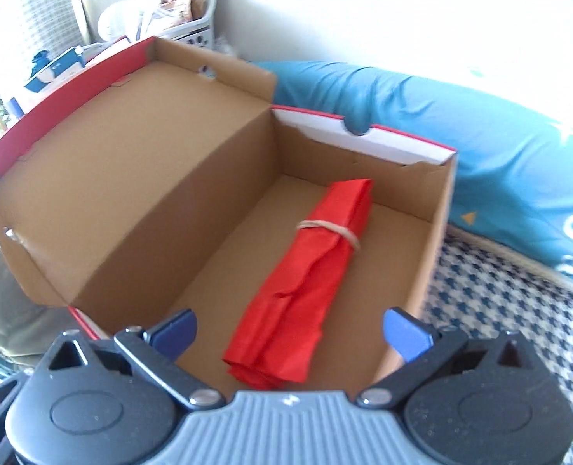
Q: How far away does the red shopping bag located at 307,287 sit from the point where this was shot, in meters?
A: Approximately 0.280m
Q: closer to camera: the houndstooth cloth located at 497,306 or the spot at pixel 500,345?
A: The spot at pixel 500,345
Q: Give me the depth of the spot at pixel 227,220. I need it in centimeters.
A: Approximately 38.0cm
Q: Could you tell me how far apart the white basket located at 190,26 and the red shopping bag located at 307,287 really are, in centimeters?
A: Approximately 51.3cm
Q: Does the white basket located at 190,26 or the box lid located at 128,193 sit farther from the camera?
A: The white basket
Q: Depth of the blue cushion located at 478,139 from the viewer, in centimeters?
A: Approximately 30.0cm
